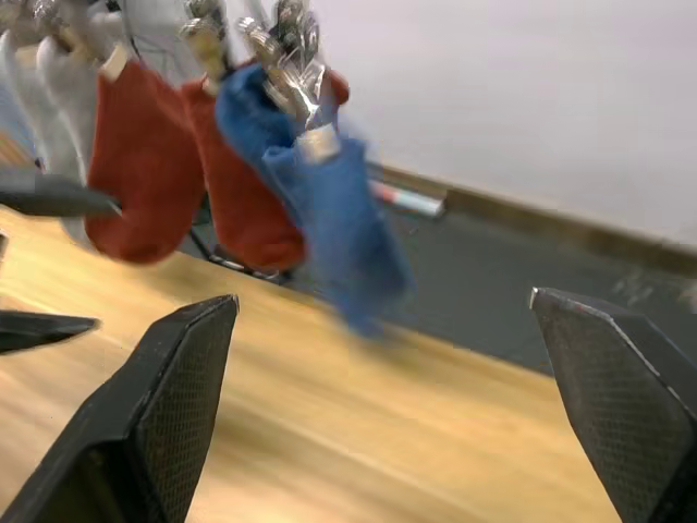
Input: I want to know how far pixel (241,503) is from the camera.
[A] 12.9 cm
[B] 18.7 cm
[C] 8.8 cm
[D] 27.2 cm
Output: [D]
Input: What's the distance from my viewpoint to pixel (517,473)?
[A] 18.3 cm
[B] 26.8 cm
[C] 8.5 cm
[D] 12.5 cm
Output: [B]
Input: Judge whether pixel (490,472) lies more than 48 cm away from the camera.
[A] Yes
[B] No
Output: [B]
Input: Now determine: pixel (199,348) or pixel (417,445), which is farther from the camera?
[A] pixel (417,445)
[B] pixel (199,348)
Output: [A]
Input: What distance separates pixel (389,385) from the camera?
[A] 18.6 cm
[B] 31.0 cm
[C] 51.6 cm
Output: [B]
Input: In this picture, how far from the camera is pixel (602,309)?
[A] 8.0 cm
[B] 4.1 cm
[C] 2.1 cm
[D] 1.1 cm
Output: [A]
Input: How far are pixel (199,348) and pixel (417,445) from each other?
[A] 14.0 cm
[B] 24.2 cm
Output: [B]
